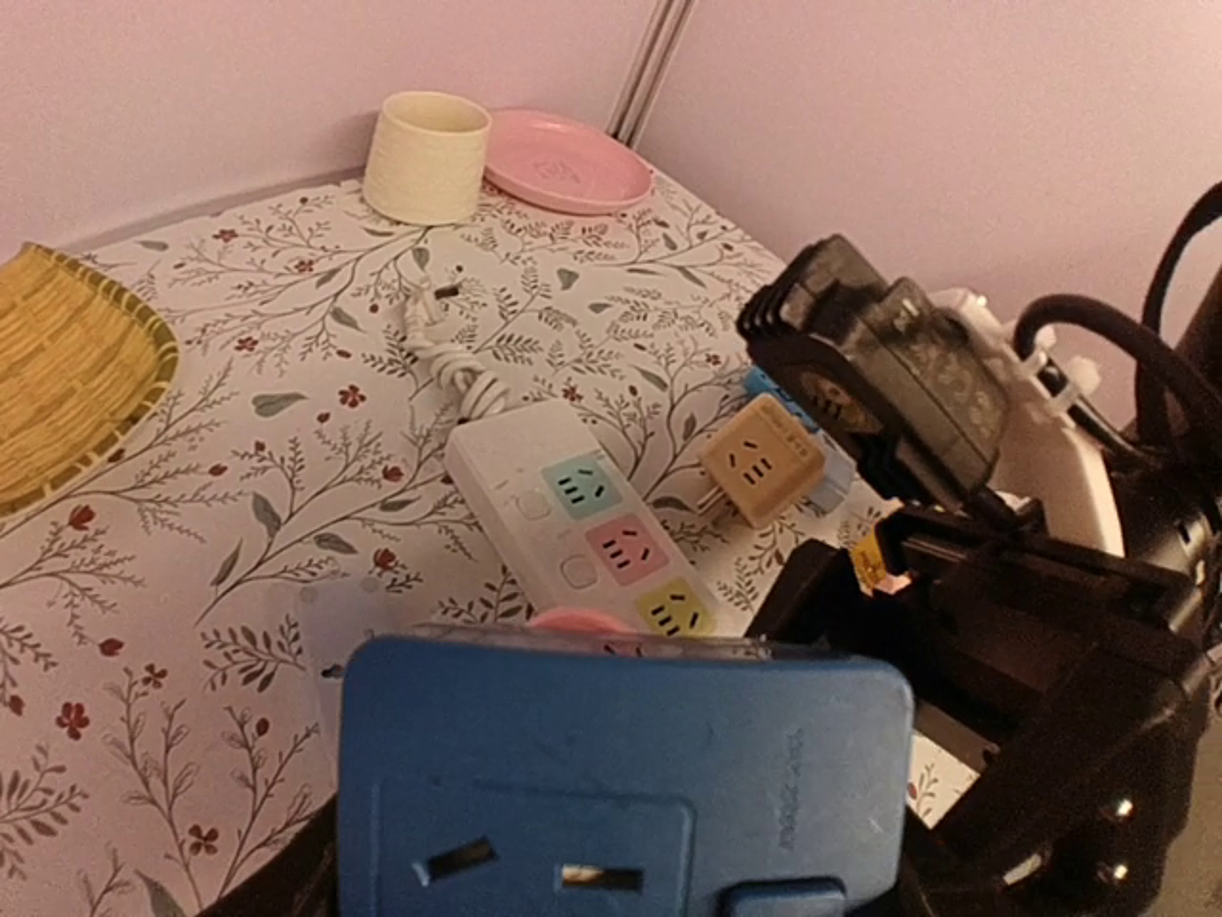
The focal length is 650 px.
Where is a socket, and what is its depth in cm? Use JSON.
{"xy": [766, 463], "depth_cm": 36.0}
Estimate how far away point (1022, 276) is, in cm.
55.5
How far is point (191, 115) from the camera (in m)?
0.387
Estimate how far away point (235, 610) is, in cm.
26.3
